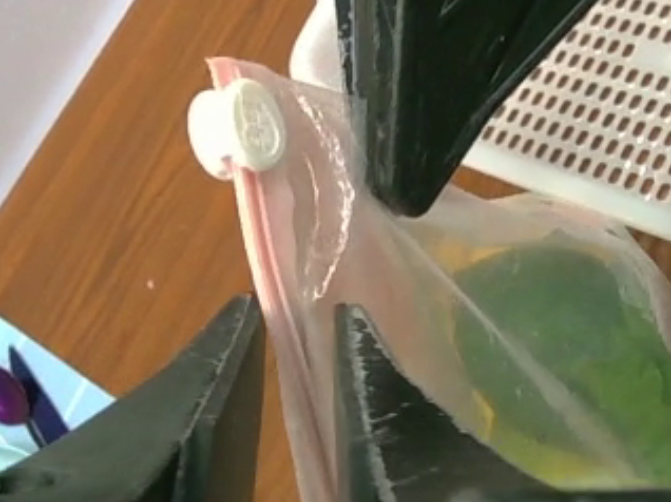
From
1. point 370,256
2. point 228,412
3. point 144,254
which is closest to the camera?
point 228,412

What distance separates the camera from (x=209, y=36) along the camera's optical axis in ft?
2.222

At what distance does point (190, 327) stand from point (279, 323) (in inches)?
17.53

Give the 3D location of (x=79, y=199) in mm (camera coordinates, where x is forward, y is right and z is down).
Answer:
(677, -211, -43)

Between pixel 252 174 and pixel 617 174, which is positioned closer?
pixel 252 174

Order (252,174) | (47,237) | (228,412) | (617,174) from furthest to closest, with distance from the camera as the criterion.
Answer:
(47,237)
(617,174)
(252,174)
(228,412)

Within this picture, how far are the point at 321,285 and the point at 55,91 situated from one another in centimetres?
65.2

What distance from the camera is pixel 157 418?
9.3cm

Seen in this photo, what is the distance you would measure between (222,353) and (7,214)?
2.152 ft

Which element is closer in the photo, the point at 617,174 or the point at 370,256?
the point at 370,256

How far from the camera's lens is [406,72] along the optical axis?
0.149 meters

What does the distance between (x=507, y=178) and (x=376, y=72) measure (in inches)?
9.66

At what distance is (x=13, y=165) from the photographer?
726mm

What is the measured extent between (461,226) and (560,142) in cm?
31.9

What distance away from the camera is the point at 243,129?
0.139m

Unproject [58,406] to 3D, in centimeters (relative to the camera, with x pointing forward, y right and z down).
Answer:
(60.1, -19.9, 11.0)

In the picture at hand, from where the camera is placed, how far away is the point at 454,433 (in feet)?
0.294

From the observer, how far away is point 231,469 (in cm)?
9.7

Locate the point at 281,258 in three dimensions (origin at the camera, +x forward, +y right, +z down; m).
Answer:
(0.144, -0.009, 0.001)

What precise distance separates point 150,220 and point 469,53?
501 mm

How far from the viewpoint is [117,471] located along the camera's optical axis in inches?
3.05

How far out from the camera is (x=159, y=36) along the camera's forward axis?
707mm

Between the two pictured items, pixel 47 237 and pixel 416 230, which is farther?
pixel 47 237
